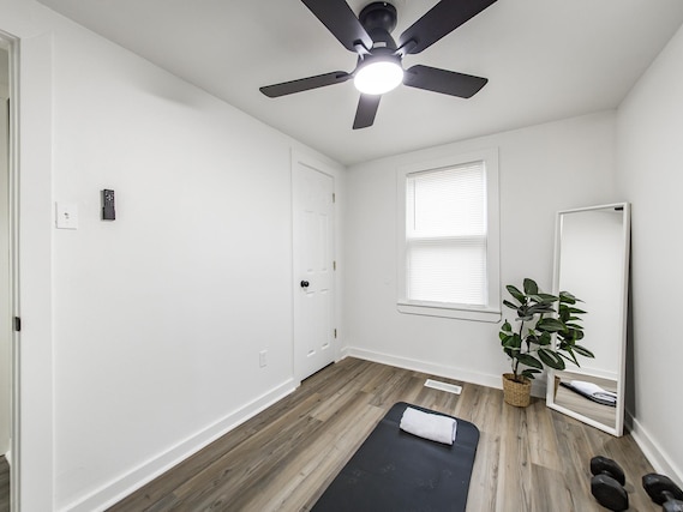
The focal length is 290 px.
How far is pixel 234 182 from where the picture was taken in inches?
85.7

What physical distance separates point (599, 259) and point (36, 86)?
3.60 m

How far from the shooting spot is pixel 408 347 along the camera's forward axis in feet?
10.7

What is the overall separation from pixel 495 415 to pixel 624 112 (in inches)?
97.9

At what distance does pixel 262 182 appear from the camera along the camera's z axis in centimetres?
243

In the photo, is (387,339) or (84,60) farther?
(387,339)

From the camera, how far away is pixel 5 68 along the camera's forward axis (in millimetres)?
1599

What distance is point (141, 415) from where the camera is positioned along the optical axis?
1.58 metres

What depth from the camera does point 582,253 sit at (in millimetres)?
2403

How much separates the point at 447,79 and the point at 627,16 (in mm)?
878

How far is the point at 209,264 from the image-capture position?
1.97 metres

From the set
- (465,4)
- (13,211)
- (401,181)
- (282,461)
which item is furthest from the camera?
(401,181)

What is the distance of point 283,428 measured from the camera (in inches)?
82.7

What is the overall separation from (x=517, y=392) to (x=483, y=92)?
7.68ft

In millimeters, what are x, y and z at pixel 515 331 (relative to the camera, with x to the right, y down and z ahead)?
(1585, 695, 2727)

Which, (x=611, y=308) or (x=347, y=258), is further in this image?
(x=347, y=258)

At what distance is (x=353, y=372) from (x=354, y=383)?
0.26 meters

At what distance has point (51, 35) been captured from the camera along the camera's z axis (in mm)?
1254

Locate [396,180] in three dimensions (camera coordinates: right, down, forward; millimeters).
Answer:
(614, -857, 3297)

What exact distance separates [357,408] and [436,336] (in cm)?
119

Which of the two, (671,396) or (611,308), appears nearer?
(671,396)

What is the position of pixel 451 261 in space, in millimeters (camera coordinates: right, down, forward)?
(1134, 64, 3048)

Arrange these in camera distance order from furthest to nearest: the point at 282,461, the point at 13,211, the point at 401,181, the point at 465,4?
the point at 401,181 > the point at 282,461 > the point at 13,211 > the point at 465,4
